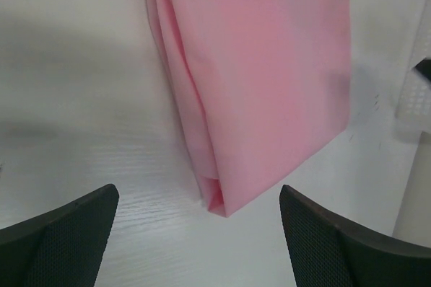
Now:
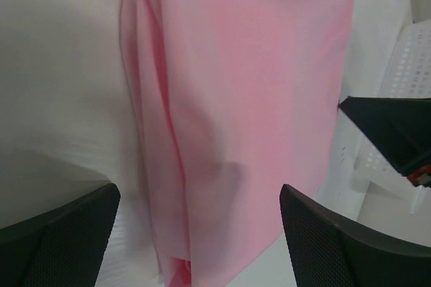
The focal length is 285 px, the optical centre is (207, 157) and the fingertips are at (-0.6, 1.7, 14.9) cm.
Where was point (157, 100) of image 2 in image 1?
[179, 59]
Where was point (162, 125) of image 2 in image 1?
[186, 81]
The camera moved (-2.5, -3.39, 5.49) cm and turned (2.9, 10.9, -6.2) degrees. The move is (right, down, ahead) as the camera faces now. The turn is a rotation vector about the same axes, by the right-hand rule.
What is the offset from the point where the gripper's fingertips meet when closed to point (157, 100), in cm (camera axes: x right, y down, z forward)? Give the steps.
In image 1: (179, 59)
Lens distortion: small
Without the rotation = (179, 59) rotated by (-2.9, -10.9, 6.2) degrees = (134, 66)
Shift in y = 66 - 100 = -34 px
Pixels from centre = 66 - 157 = -91 px
Depth = (focal length * move down - pixels from centre * move ahead) / shift = (285 * (-3.39) - (-91) * 5.49) / (-34) = (-966.15 - (-499.59)) / (-34) = -466.56 / (-34) = 13.7 cm
Right of the camera = (x - centre x) * depth / focal length = (157 - 207) * 13.7 / 285 = -2.4 cm
Down from the camera = (y - centre y) * depth / focal length = (100 - 157) * 13.7 / 285 = -2.7 cm
From the fingertips = (right, down, depth) - fingertips = (-2.4, -2.7, 13.7) - (-0.6, 1.7, 14.9) = (-1.8, -4.4, -1.2) cm
Between the fingers? no
